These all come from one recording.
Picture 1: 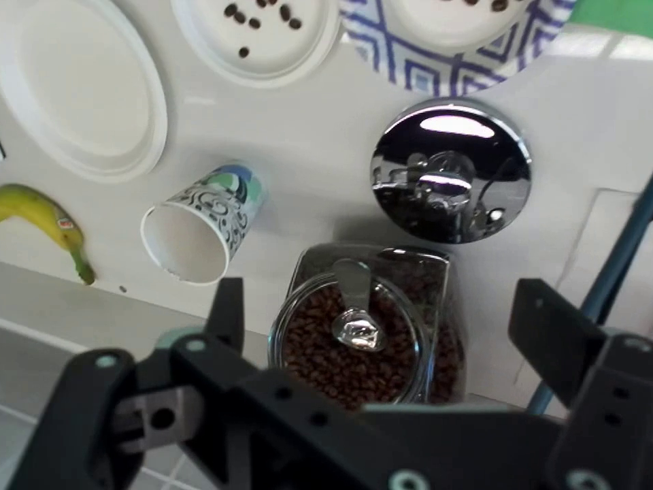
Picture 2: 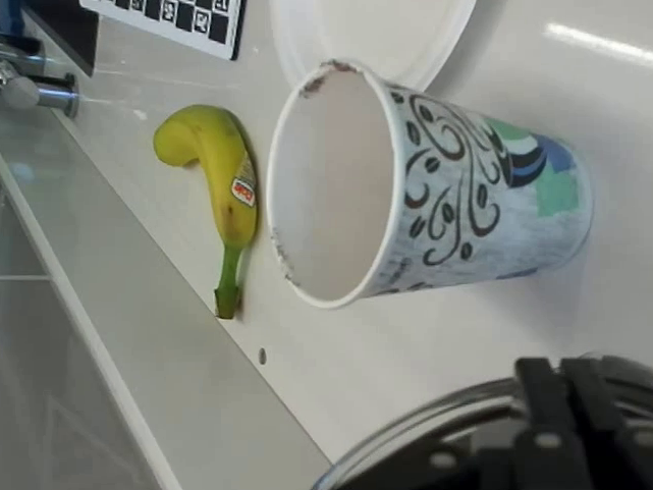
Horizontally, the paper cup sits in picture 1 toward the left.
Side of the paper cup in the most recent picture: right.
